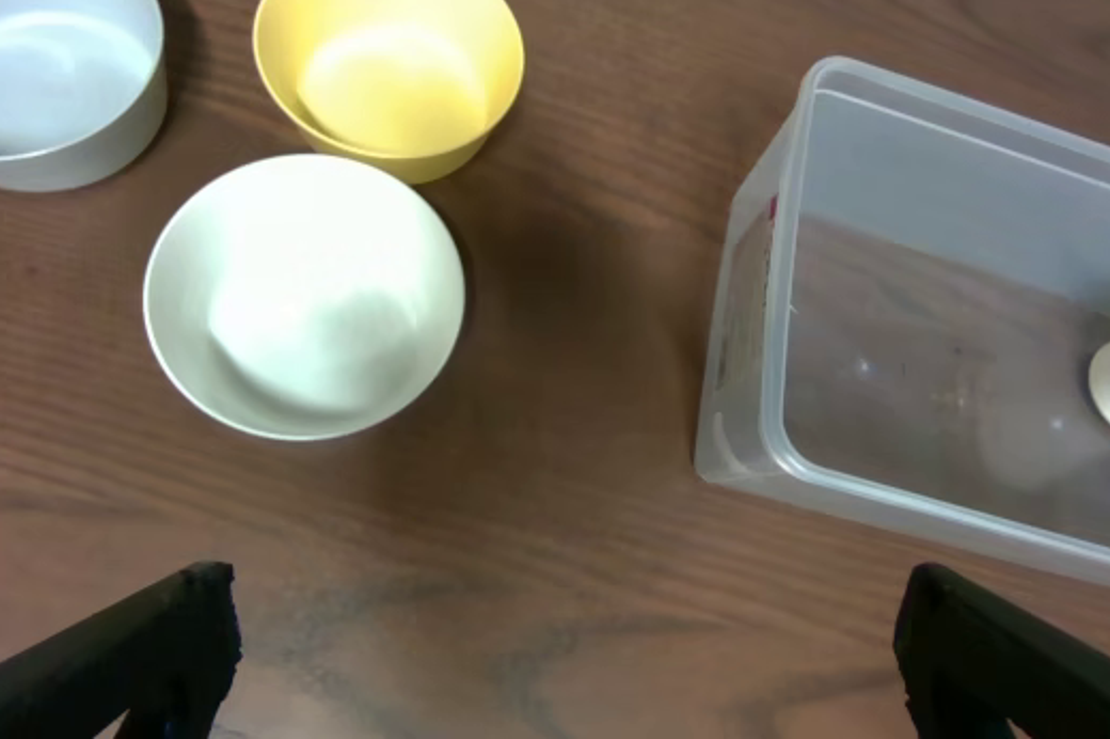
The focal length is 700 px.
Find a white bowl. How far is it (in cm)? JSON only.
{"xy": [304, 276], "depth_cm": 31.3}
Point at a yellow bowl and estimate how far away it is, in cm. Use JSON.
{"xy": [389, 48], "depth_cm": 36.0}
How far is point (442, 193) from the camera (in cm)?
34.6
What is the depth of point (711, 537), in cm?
32.4
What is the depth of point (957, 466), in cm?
36.2
